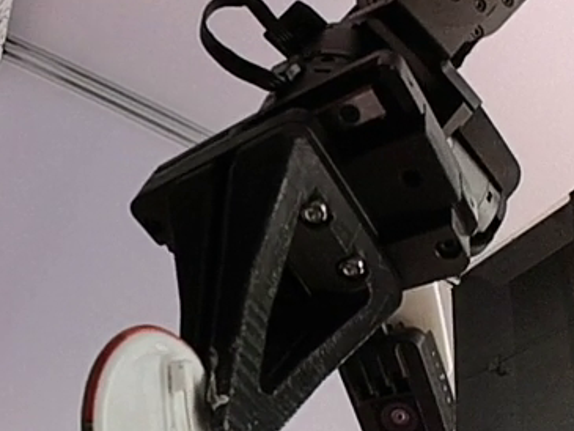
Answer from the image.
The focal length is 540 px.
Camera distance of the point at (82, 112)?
~80.3 cm
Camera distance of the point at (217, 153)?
~15.2 cm
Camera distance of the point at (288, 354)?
~13.8 cm
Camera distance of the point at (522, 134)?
~79.3 cm
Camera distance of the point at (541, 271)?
~288.7 cm
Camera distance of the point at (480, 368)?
~293.3 cm
